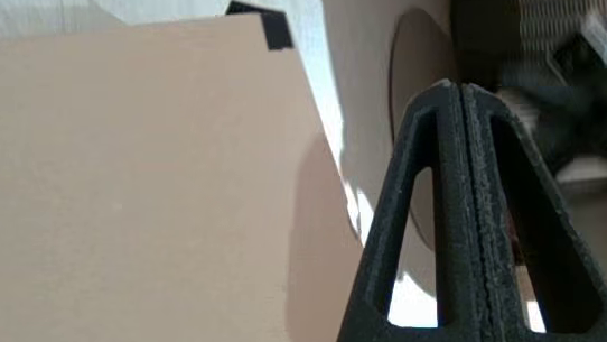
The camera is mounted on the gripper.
Nearer to camera: point column 374, row 81, or point column 3, row 284? Tell me briefly.
That's point column 3, row 284.
Point column 120, row 153 and point column 369, row 183: which of them is farther from the lens? Tell me briefly.
Farther: point column 369, row 183
What distance separates point column 0, row 31 from the camera? (Unit: millimetres) Roughly is fine. Tell me briefly.
409 millimeters, roughly.
Estimate depth: point column 382, row 96. (Unit: millimetres) Roughly is fine. Tell me briefly.
It's roughly 860 millimeters from the lens.
